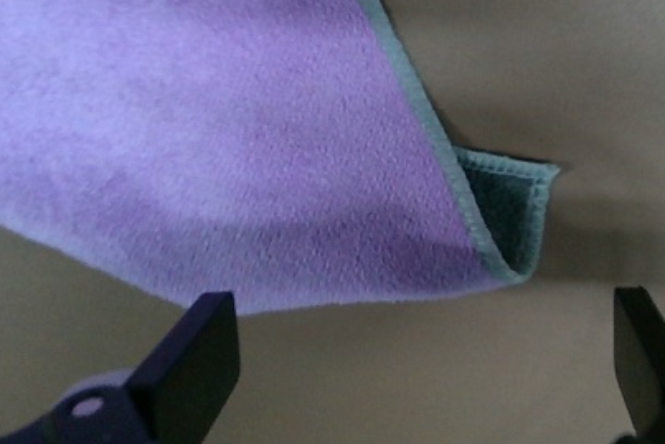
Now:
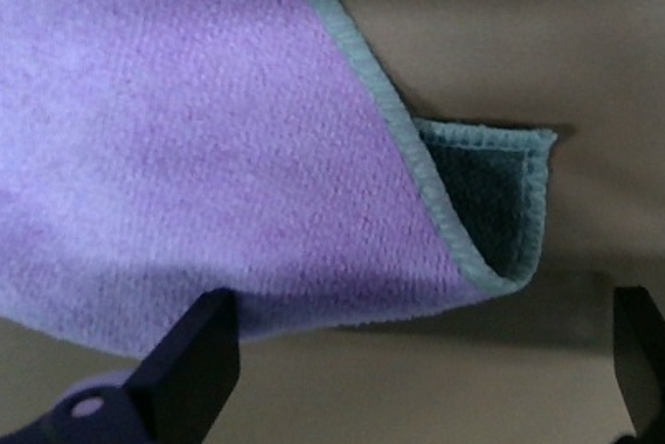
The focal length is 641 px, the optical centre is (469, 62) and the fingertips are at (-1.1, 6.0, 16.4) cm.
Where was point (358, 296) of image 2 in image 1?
[399, 278]
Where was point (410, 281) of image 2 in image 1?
[442, 268]
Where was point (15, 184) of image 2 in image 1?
[132, 166]
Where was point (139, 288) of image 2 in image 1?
[223, 259]
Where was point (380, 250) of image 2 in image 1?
[419, 243]
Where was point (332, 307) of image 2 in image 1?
[378, 286]
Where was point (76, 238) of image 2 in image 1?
[179, 214]
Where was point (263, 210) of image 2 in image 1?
[331, 207]
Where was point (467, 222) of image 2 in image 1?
[489, 226]
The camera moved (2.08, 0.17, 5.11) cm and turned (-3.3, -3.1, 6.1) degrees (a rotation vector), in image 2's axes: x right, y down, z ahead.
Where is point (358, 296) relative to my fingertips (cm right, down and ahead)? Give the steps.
In image 1: (399, 278)
Lens distortion: small
Without the rotation = (399, 278) rotated by (3.3, 3.1, -6.1) degrees = (456, 241)
Parallax in x = 456 - 358 = 98 px
Pixels from centre = 456 - 469 = -13 px
Depth = (focal length * move right - pixels from centre * move ahead) / parallax = (641 * 2.08 - (-13) * 5.11) / 98 = (1333.28 - (-66.43)) / 98 = 1399.71 / 98 = 14.3 cm
Right of the camera = (x - centre x) * depth / focal length = (358 - 469) * 14.3 / 641 = -2.5 cm
Down from the camera = (y - centre y) * depth / focal length = (296 - 62) * 14.3 / 641 = 5.2 cm
From the fingertips = (right, down, depth) - fingertips = (-2.5, 5.2, 14.3) - (-1.1, 6.0, 16.4) = (-1.4, -0.8, -2.1) cm
Between the fingers? yes
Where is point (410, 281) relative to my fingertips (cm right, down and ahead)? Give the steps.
In image 1: (442, 268)
Lens distortion: small
Without the rotation = (442, 268) rotated by (3.3, 3.1, -6.1) degrees = (497, 228)
Parallax in x = 497 - 410 = 87 px
Pixels from centre = 497 - 469 = 28 px
Depth = (focal length * move right - pixels from centre * move ahead) / parallax = (641 * 2.08 - 28 * 5.11) / 87 = (1333.28 - 143.08) / 87 = 1190.2 / 87 = 13.7 cm
Right of the camera = (x - centre x) * depth / focal length = (410 - 469) * 13.7 / 641 = -1.3 cm
Down from the camera = (y - centre y) * depth / focal length = (281 - 62) * 13.7 / 641 = 4.7 cm
From the fingertips = (right, down, depth) - fingertips = (-1.3, 4.7, 13.7) - (-1.1, 6.0, 16.4) = (-0.2, -1.3, -2.7) cm
Between the fingers? maybe
